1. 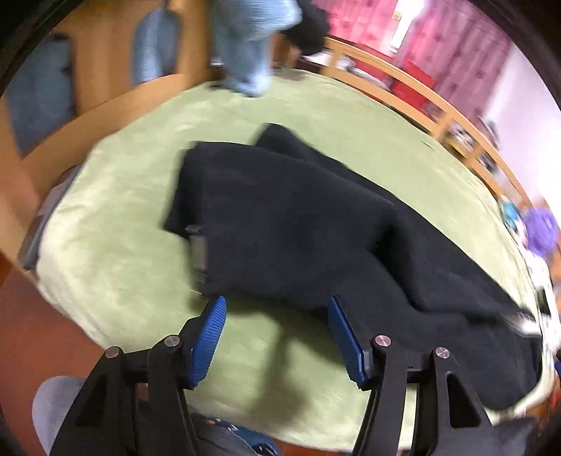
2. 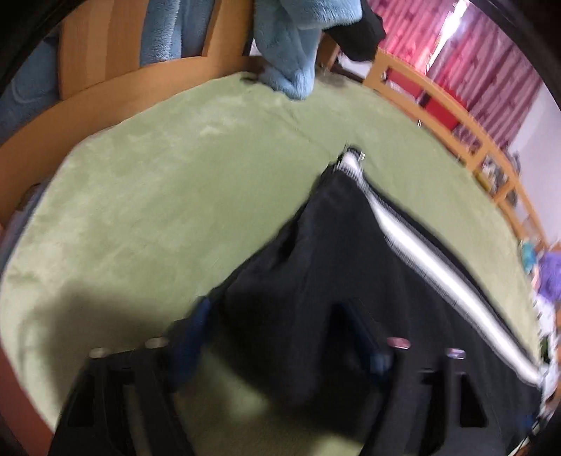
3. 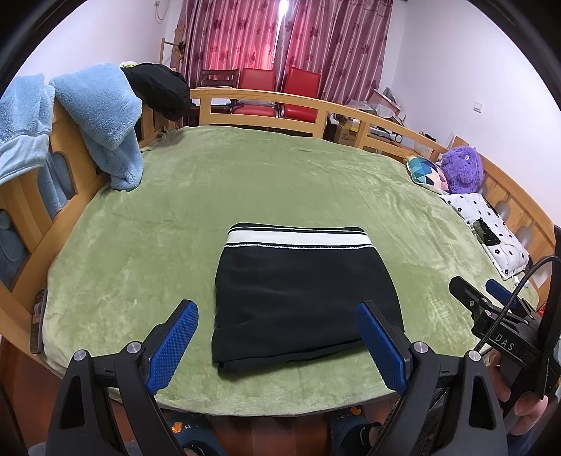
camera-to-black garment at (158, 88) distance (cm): 58.5
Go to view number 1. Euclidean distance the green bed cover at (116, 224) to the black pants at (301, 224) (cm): 17.7
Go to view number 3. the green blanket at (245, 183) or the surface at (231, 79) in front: green blanket at (245, 183)
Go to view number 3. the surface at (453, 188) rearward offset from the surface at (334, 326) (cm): 76.6
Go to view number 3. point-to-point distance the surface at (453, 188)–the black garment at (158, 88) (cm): 173.9
